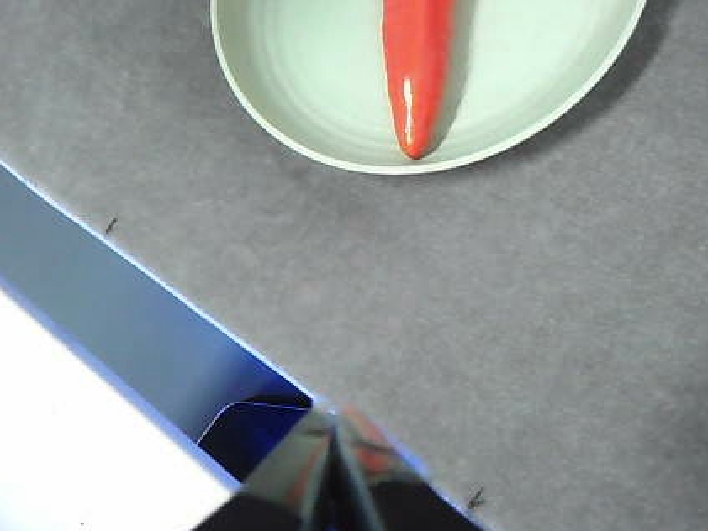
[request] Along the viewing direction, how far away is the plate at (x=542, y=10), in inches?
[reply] about 13.4 inches
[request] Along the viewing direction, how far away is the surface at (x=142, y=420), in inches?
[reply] about 14.3 inches
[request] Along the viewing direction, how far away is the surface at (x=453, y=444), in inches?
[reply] about 12.1 inches
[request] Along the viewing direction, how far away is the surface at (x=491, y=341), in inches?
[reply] about 12.3 inches
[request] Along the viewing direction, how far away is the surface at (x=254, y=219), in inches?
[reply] about 14.1 inches
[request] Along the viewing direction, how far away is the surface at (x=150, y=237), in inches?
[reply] about 14.5 inches
